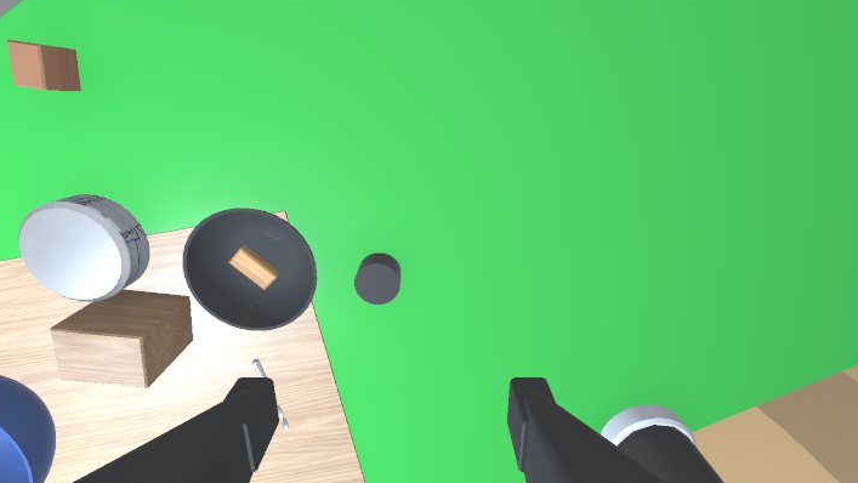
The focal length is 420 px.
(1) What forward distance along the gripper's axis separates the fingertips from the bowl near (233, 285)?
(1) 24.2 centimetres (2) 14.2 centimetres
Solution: 1
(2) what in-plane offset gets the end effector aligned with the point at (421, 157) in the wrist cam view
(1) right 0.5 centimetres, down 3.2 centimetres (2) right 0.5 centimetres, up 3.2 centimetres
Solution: 2
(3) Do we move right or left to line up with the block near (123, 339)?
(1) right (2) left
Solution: 2
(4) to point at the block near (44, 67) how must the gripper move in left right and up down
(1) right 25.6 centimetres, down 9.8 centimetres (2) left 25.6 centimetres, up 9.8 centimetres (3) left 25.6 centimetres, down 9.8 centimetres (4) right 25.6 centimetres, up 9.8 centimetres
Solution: 2
